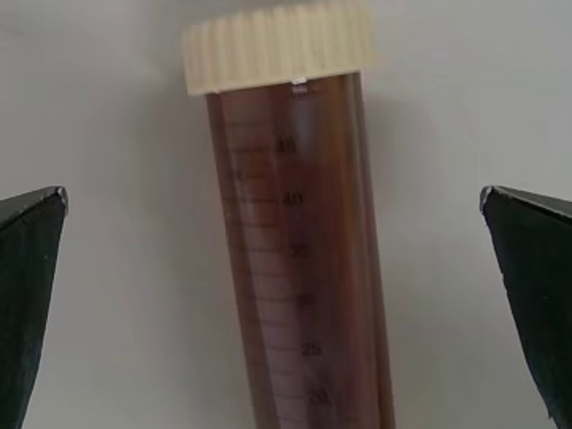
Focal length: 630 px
**Question:** Compute the depth of the tube near (305, 272) in camera coordinates. Tell me briefly.
**Answer:** 11.0 centimetres from the camera.

**Question:** What's the distance to the point at (277, 229) from the camera position? Answer in a sentence.
**Answer:** It's roughly 10.7 centimetres from the lens.

**Question:** How far away does the point at (270, 326) sit from the point where this was shot? Answer in a sentence.
**Answer:** The point at (270, 326) sits about 11.3 centimetres away.

